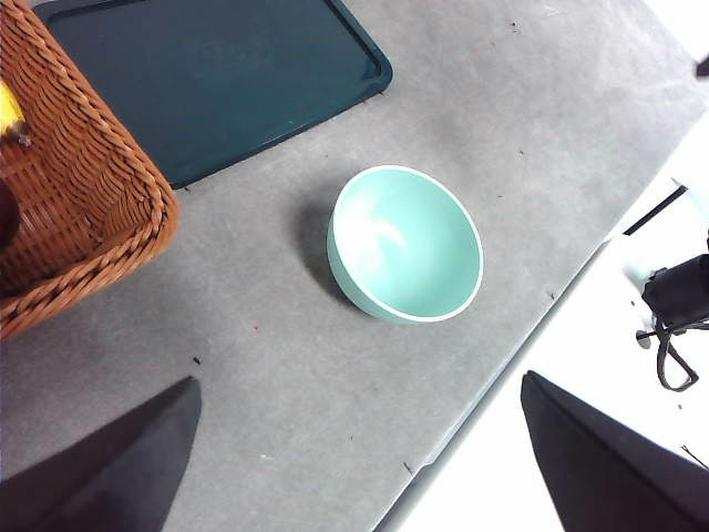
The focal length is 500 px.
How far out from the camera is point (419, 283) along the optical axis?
0.396 meters

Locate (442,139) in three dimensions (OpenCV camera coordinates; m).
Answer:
(0.077, -0.124, 0.487)

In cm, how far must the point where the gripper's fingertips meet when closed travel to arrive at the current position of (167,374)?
22.0

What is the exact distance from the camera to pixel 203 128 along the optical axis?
375 mm

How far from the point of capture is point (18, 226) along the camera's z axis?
26.8 centimetres

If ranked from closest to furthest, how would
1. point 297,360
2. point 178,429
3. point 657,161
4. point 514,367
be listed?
point 178,429 < point 297,360 < point 514,367 < point 657,161

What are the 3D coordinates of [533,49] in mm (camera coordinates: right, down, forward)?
(208, -266, 617)

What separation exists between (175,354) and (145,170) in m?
0.112

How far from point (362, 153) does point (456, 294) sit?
0.154 metres

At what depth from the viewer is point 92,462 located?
8.3 centimetres

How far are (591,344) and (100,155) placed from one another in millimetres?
422

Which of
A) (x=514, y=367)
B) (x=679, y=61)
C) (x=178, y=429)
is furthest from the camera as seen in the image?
(x=679, y=61)

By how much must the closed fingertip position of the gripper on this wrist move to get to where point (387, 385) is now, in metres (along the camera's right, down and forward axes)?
(0.017, 0.056, 0.240)

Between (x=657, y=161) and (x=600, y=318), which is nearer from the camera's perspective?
(x=600, y=318)

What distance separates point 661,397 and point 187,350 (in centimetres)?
42.8

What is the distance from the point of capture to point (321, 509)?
1.026 feet

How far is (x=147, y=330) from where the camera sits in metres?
0.309

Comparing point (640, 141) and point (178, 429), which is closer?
point (178, 429)

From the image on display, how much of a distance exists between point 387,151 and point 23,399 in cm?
32.3

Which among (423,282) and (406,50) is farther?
(406,50)

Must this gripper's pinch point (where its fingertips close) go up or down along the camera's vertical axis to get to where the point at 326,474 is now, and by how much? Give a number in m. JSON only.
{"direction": "down", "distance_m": 0.103}

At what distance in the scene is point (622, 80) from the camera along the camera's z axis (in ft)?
2.230

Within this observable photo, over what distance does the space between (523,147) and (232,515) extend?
43.9 cm

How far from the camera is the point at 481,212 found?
0.471m

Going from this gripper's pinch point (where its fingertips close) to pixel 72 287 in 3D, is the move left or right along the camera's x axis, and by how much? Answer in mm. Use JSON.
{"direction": "left", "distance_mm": 142}

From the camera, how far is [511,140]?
53.1 centimetres

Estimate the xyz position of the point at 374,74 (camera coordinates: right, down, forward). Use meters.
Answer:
(0.012, -0.181, 0.476)
